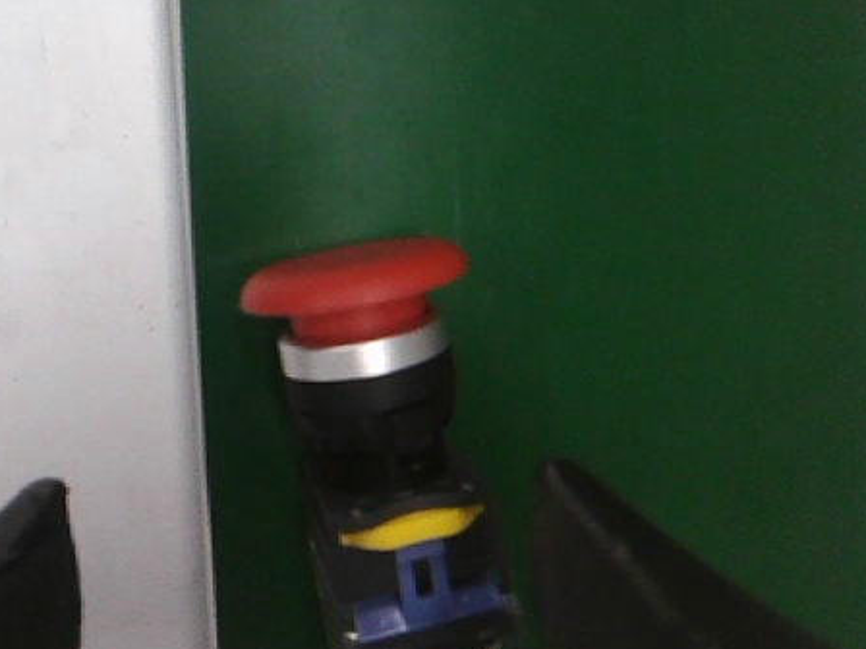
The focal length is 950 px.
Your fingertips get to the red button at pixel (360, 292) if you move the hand 0.7 cm right, 1.6 cm up and 4.4 cm forward.
